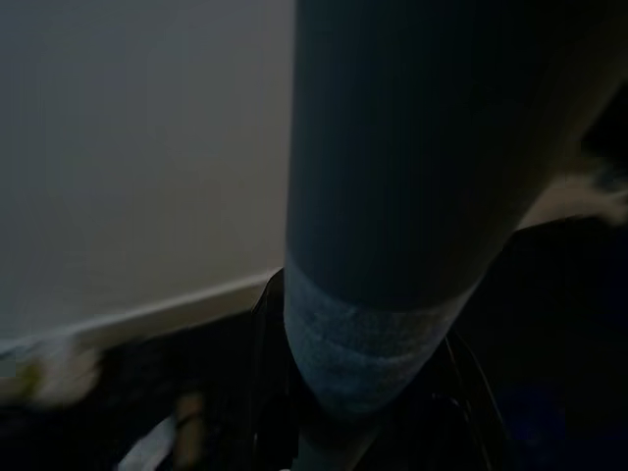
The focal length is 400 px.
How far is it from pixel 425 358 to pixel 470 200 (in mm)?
31

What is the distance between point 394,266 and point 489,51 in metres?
0.03

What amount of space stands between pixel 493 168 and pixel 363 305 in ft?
0.08

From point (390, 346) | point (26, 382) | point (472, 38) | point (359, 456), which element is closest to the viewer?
point (472, 38)

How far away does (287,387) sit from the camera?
0.06 meters

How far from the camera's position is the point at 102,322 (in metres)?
0.76

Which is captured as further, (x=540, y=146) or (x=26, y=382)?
(x=26, y=382)

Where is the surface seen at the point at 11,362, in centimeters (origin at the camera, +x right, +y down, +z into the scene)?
(-52.2, 21.9, 67.1)

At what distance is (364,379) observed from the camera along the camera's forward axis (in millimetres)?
62

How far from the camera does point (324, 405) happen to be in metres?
0.07

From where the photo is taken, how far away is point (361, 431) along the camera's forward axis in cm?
7.6

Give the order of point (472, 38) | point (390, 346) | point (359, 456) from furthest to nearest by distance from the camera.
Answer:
point (359, 456)
point (390, 346)
point (472, 38)

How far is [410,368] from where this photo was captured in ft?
0.21

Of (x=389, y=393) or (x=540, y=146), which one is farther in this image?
(x=389, y=393)

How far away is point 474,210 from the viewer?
47mm

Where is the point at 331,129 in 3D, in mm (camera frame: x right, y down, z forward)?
(2, -11, 43)

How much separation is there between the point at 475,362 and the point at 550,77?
0.05 metres

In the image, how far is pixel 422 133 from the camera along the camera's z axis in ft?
0.13

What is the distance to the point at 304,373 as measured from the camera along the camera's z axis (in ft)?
0.21

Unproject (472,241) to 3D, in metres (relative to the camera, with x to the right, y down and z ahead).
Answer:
(0.020, 0.001, 0.051)

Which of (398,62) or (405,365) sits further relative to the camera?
(405,365)
